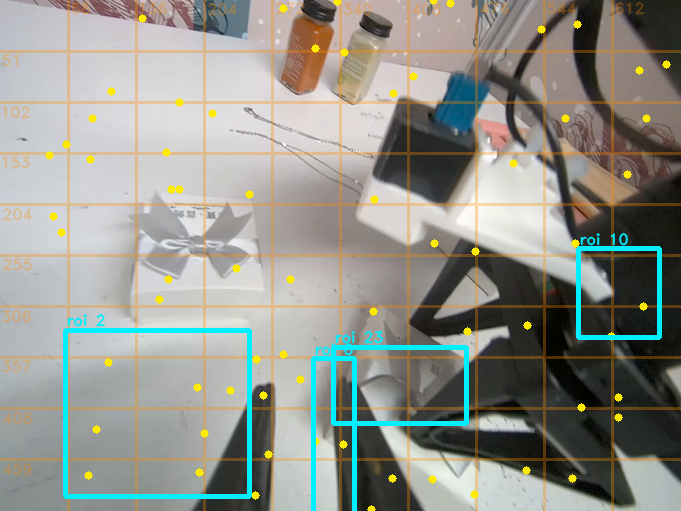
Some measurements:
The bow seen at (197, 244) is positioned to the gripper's left.
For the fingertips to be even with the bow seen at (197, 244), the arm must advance 4.4 inches.
